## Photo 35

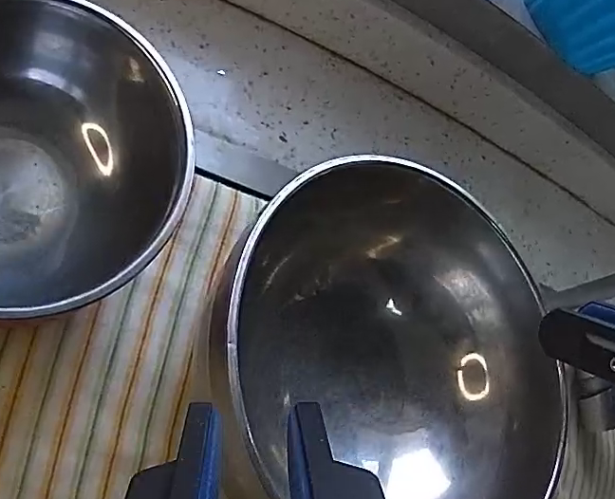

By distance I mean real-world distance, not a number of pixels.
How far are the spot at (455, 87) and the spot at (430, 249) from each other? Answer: 18.7 centimetres
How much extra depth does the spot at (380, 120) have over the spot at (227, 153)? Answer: 6.6 centimetres
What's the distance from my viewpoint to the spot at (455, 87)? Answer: 35.7 centimetres
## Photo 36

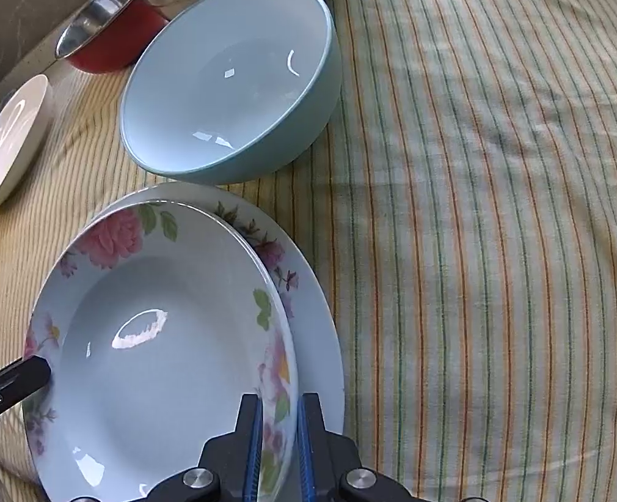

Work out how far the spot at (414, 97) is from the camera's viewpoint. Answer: 17.4 centimetres
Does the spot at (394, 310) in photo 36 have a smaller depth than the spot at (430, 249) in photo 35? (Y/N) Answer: Y
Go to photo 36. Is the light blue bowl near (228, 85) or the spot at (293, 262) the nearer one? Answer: the spot at (293, 262)
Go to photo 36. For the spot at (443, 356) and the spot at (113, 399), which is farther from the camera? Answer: the spot at (113, 399)
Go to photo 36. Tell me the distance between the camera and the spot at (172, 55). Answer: 17.2 centimetres
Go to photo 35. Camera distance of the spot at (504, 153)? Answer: 40.5 centimetres
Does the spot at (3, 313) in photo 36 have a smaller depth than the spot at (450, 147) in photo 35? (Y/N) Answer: Y
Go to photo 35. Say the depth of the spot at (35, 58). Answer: 17.5 centimetres
